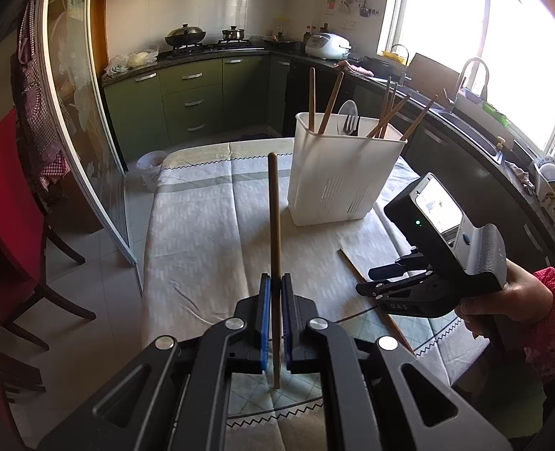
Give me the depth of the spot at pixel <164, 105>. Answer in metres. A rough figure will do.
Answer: I'd estimate 1.29 m.
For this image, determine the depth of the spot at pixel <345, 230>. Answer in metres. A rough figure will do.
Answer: Around 0.34 m.
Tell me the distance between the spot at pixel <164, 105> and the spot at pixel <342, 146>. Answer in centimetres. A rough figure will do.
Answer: roughly 159 cm
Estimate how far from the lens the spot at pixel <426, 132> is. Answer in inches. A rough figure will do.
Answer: Close to 29 in.
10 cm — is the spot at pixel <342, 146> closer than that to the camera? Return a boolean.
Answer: False
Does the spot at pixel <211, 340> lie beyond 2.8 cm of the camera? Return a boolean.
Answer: True
